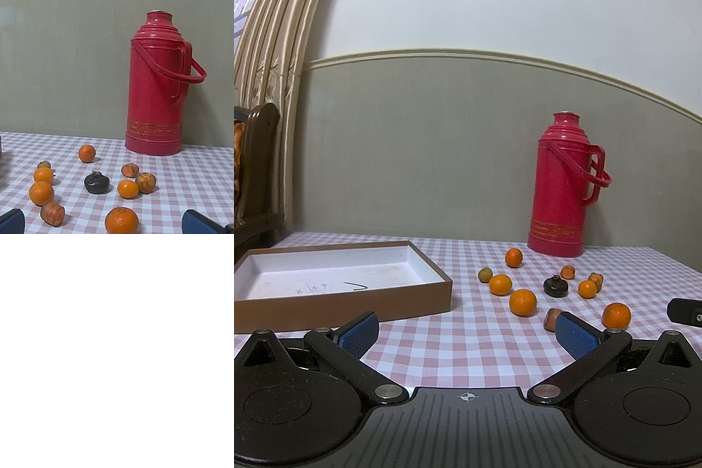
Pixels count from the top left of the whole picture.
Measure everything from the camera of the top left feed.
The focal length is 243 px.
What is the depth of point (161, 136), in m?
0.58
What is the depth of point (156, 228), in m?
0.31
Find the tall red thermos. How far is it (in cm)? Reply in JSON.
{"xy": [158, 86], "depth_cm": 54.0}
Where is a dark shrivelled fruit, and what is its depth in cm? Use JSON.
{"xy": [96, 183], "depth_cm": 39.4}
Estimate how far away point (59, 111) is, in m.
0.75
